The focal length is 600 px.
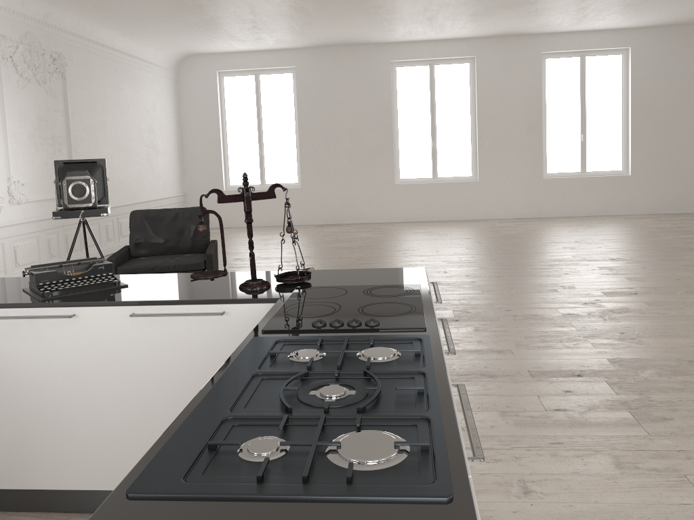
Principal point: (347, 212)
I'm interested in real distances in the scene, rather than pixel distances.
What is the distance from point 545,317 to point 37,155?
22.2ft

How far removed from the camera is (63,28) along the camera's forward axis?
872 centimetres

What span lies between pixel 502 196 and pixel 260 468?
40.4ft

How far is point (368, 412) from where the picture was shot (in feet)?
4.02

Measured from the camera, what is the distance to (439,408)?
4.02ft

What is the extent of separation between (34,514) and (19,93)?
6.60m

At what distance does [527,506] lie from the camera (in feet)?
7.83

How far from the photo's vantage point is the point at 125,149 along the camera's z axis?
418 inches

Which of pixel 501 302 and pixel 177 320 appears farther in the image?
pixel 501 302

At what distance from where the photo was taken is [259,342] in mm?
1720

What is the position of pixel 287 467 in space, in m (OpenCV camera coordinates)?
(-0.10, 0.44, 1.02)

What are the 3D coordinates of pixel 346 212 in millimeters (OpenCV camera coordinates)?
(-7, 3, 13117)

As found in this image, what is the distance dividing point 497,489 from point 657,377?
172cm

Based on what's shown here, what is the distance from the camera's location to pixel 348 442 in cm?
109

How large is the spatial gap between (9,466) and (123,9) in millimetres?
8094

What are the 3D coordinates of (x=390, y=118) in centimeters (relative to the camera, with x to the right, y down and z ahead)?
(92, -202, 1285)

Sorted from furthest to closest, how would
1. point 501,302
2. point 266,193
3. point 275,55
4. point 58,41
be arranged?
1. point 275,55
2. point 58,41
3. point 501,302
4. point 266,193

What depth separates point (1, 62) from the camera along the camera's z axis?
7.32 metres

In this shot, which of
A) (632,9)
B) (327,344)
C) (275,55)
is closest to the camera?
(327,344)

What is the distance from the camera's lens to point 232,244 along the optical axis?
415 inches

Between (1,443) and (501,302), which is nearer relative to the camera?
(1,443)

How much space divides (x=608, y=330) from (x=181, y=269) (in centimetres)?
373

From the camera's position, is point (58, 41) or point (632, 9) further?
point (632, 9)
